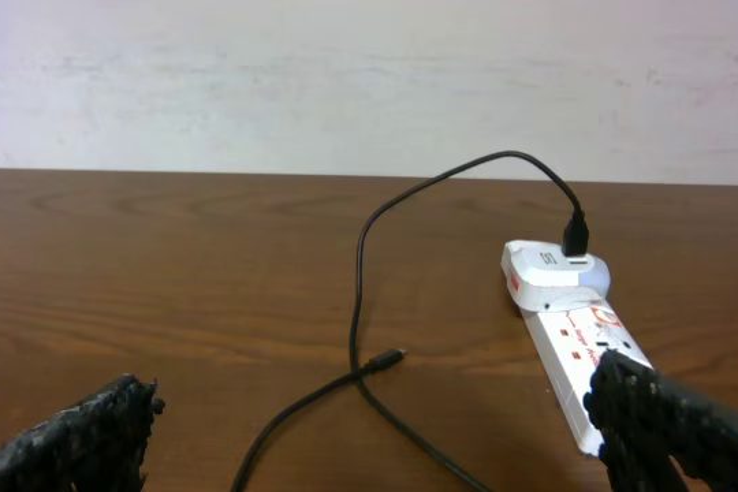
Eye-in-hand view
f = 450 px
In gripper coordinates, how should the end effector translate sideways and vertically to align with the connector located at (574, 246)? right: 16.4 cm / down: 6.9 cm
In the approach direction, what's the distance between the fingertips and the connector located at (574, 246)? 23.0 cm
